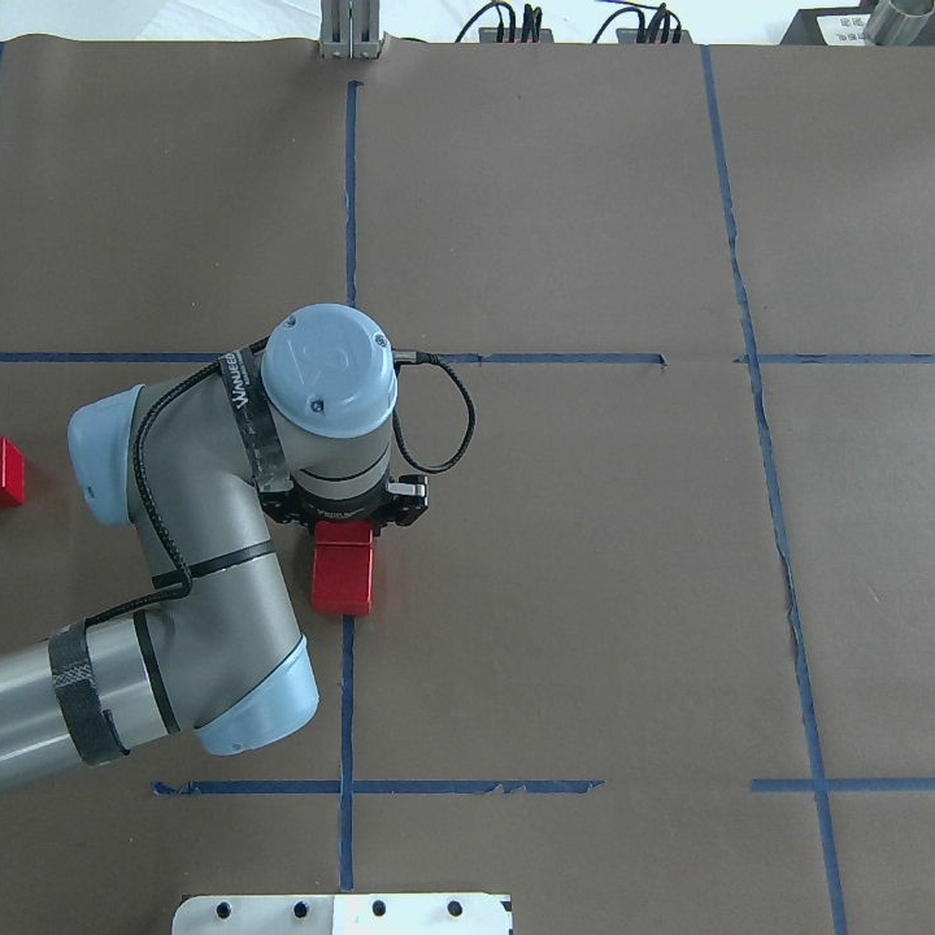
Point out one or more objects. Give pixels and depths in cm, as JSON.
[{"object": "aluminium profile post", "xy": [349, 29], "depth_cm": 99.3}]
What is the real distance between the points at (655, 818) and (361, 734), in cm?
25.1
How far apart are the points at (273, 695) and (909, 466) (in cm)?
67.5
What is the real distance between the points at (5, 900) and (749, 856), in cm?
59.9
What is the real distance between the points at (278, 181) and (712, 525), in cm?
56.7
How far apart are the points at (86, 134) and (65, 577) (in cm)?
49.3
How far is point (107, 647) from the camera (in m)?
0.507
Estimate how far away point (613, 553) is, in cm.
82.8
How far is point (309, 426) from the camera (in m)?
0.524
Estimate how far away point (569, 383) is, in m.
0.891
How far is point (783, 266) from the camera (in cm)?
93.8
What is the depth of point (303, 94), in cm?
101.6
